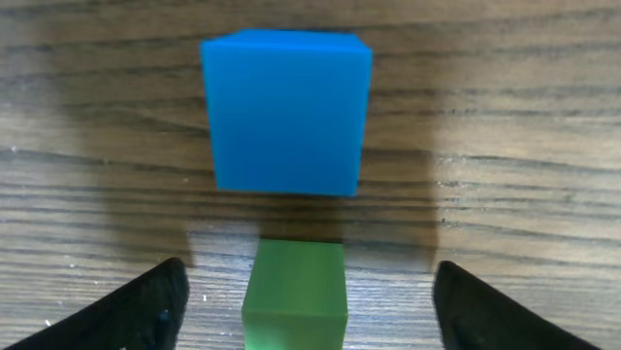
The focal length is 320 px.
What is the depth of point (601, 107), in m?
0.08
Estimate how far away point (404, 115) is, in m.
0.08
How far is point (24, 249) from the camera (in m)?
0.10
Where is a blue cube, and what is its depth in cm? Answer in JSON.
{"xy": [286, 112], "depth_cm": 5.4}
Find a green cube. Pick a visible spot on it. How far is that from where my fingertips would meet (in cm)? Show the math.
Where the fingertips would meet: pixel (309, 276), depth ~ 9.9 cm
Green cube: pixel (294, 282), depth ~ 8.5 cm
Forward = object depth - fingertip depth = 8.5 - 9.9 = -1.4 cm
Right of the fingertips ~ -0.4 cm
Down from the fingertips ~ -0.3 cm
Straight-line distance = sqrt(forward**2 + right**2 + down**2) = sqrt((-1.4)**2 + (-0.4)**2 + (-0.3)**2) = 1.5 cm
